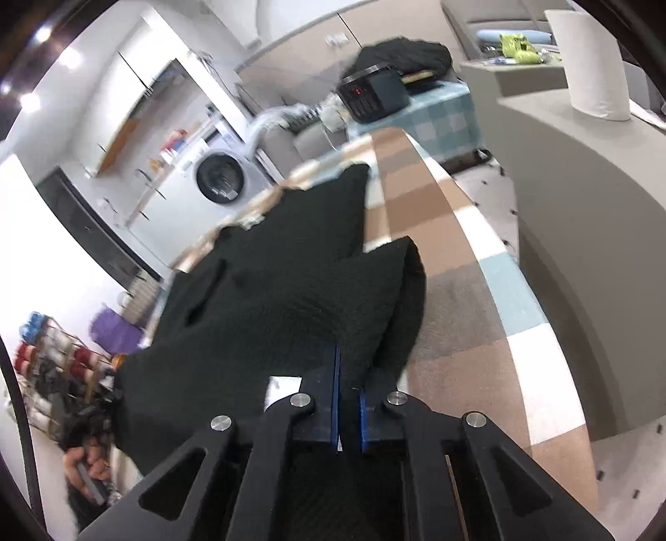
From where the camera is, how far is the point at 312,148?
1.523 meters

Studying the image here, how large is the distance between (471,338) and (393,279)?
0.060 metres

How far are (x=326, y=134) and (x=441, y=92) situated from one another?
2.758 feet

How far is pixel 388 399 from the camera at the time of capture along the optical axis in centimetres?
7.8

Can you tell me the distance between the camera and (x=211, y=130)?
58.70 inches

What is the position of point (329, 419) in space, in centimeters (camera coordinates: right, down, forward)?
(-0.4, 4.3, 7.3)

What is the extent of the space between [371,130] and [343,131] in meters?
0.642

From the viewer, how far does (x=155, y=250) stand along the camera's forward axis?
2.220 m

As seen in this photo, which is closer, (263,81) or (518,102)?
(518,102)

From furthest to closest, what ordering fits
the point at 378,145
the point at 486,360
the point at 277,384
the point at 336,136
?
the point at 336,136
the point at 378,145
the point at 277,384
the point at 486,360

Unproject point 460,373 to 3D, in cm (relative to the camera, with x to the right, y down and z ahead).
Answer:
(6.4, 4.7, 12.1)

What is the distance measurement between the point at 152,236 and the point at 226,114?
150.3 centimetres

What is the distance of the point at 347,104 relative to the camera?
0.836m

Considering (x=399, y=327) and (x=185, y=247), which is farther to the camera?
(x=185, y=247)

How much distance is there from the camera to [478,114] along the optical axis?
0.657m

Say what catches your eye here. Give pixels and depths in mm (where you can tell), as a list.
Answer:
- checked cloth (479, 300): 140 mm
- white label (283, 389): 161 mm
- paper roll (595, 63)
- sweater (291, 291)
- grey counter (583, 208)

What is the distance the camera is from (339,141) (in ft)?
4.807

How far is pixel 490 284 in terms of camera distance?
14.2 cm
